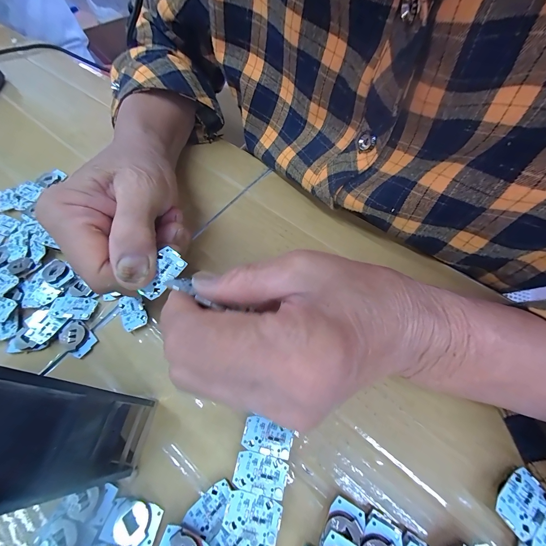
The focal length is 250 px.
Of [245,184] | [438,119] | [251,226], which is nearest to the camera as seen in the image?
[438,119]

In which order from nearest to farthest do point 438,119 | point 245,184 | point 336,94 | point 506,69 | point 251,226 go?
1. point 506,69
2. point 438,119
3. point 336,94
4. point 251,226
5. point 245,184

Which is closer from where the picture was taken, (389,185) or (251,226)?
(389,185)

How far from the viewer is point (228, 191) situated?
0.251m

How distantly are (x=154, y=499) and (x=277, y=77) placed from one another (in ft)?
1.059

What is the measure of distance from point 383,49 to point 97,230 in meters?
0.192

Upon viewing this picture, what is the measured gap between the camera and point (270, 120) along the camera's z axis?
24.8cm

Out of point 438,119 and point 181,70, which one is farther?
point 181,70

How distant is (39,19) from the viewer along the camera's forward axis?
0.607 m

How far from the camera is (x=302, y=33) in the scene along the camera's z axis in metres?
0.177

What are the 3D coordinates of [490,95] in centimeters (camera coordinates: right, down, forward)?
(11.2, -9.2, 12.9)

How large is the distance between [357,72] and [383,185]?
74mm

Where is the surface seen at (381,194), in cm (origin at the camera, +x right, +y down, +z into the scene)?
(7.6, -5.5, 17.3)

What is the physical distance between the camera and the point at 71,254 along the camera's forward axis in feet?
0.442

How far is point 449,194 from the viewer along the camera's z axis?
0.143m

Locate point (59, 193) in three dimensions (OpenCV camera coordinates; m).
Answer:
(-0.114, -0.042, 0.133)

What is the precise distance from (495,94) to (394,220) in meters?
0.080

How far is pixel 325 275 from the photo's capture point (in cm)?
10.8

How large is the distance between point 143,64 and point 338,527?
364 mm

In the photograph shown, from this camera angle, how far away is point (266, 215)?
235mm

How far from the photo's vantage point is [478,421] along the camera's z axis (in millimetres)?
152

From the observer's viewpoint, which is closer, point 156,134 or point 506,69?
point 506,69

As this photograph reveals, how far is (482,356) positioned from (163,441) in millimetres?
183
